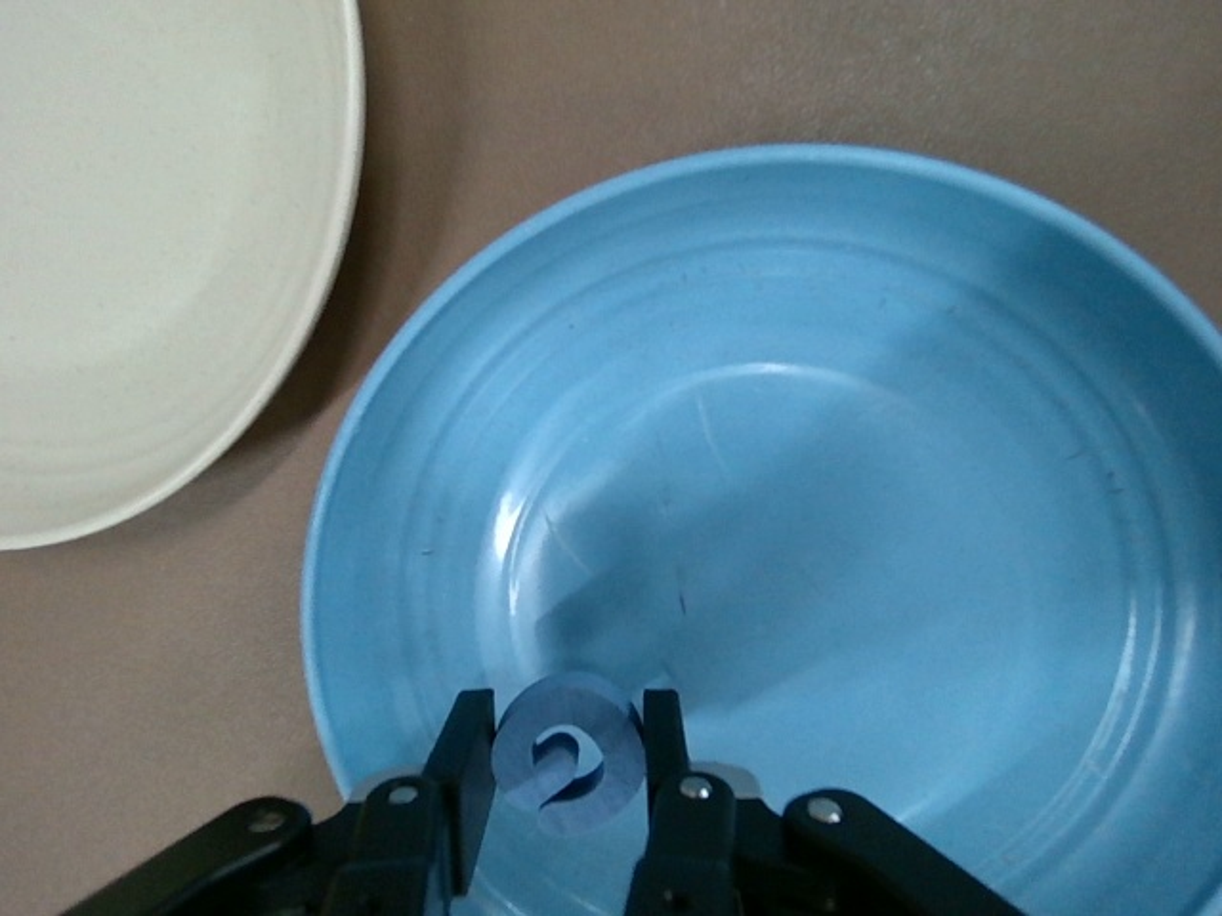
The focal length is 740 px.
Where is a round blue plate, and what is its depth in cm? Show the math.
Position in the image: (825, 439)
Opposite edges: (754, 774), (864, 150)
Size in the image = sqrt((864 - 754)**2 + (774 - 150)**2) = 634 px
Real size ~ 13.6 cm
Distance from the camera = focal length * real size / size in the image = 740 * 13.6 / 634 = 15.9 cm
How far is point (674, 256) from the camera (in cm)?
15.0
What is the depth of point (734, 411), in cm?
16.1
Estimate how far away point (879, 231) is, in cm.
14.2
